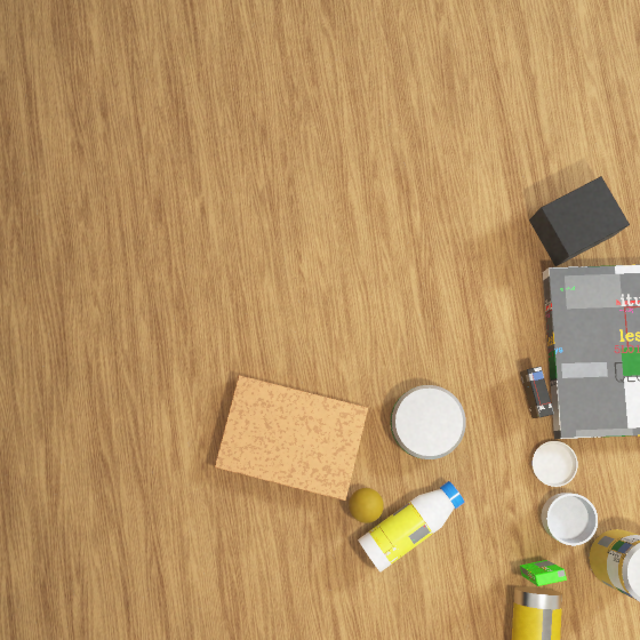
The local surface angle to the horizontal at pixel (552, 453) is 0°.
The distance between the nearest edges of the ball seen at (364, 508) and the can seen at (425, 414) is 5.7 centimeters.
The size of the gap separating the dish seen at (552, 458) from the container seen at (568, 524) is 0.8 centimeters.
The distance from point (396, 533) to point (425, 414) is 13.7 centimeters.
